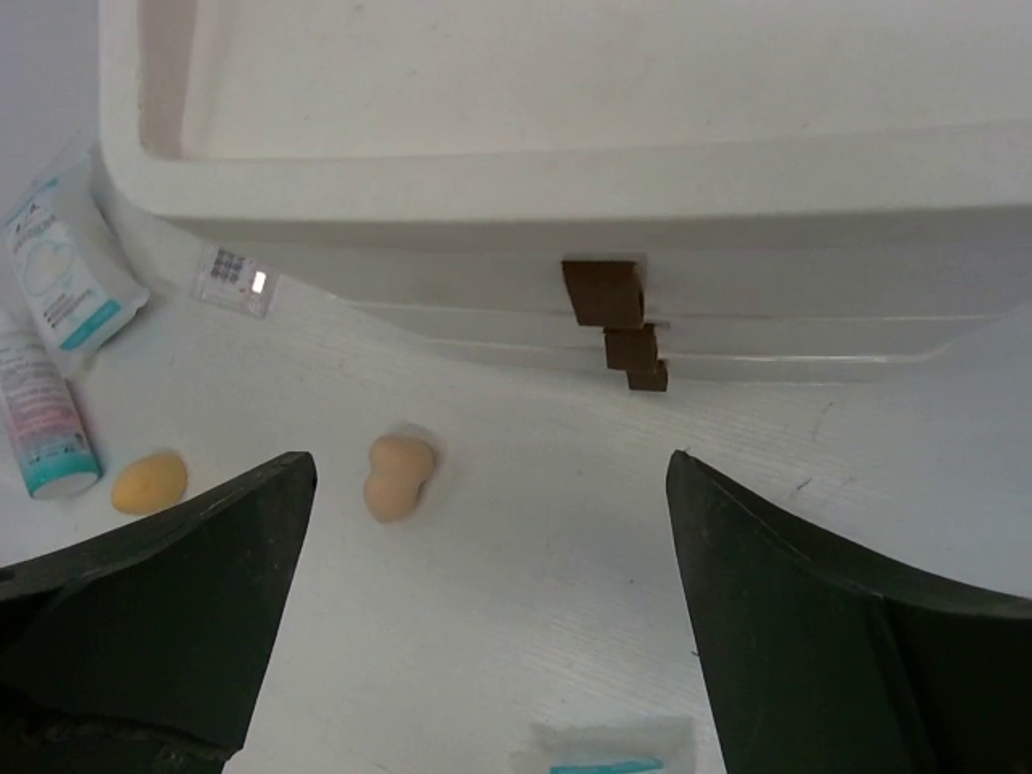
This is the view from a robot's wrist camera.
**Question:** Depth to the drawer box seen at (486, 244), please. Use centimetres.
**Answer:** About 16.5 centimetres.

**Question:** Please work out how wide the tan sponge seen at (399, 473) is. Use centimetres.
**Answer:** About 3.6 centimetres.

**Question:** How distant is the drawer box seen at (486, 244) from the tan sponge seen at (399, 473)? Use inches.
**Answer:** About 9.4 inches.

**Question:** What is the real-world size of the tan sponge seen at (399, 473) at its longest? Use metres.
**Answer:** About 0.054 metres.

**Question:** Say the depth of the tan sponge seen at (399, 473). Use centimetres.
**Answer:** About 37.8 centimetres.

